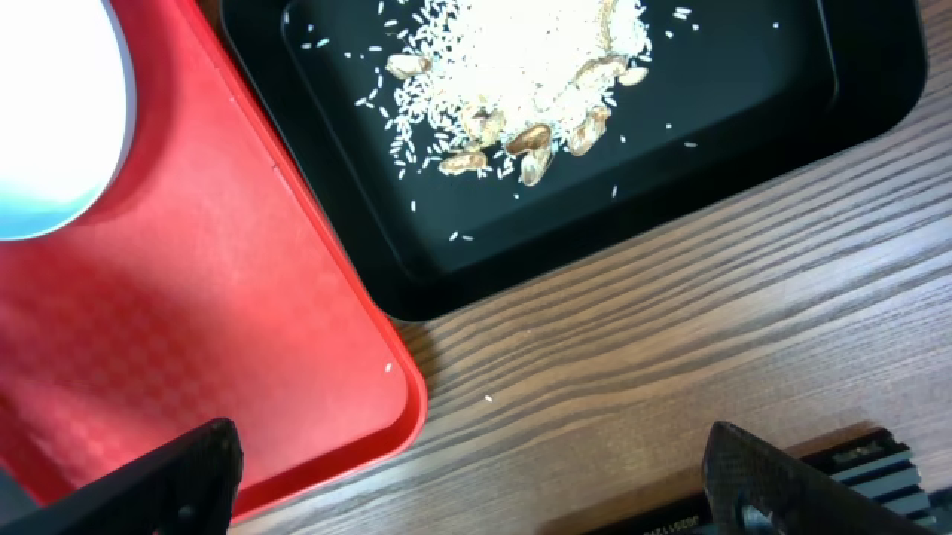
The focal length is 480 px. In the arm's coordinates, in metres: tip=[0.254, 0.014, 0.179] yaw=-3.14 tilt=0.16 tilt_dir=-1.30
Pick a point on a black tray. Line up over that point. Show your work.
Black tray: pixel (771, 94)
Where the gripper would land: (487, 236)
Offset right in the image ≈ 0.145 m
Offset up in the image ≈ 0.077 m
Image right, in the arm's axes = (cos(yaw), sin(yaw)) = (cos(-3.14), sin(-3.14)) = (-1.000, -0.002)
Image up, in the arm's axes = (-sin(yaw), cos(yaw)) = (0.002, -1.000)
Move = offset right × image right + offset up × image up = 0.145 × (-1.000, -0.002) + 0.077 × (0.002, -1.000) = (-0.145, -0.077) m
Goal = tip + move = (0.254, 0.014) + (-0.145, -0.077) = (0.109, -0.063) m
Distance to move = √((-0.145)² + (-0.077)²) = 0.164 m
Lined up already (within 0.02 m)? 0.164 ≥ 0.02, so no
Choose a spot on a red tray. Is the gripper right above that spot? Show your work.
Red tray: pixel (189, 314)
Where the gripper would land: (487, 236)
Offset right in the image ≈ -0.188 m
Offset up in the image ≈ -0.054 m
Image right, in the arm's axes = (cos(yaw), sin(yaw)) = (cos(-3.14), sin(-3.14)) = (-1.000, -0.002)
Image up, in the arm's axes = (-sin(yaw), cos(yaw)) = (0.002, -1.000)
Move = offset right × image right + offset up × image up = -0.188 × (-1.000, -0.002) + (-0.054) × (0.002, -1.000) = (0.188, 0.054) m
Goal = tip + move = (0.254, 0.014) + (0.188, 0.054) = (0.442, 0.068) m
Distance to move = √(0.188² + 0.054²) = 0.196 m
Lined up (within 0.02 m)? 0.196 ≥ 0.02, so no
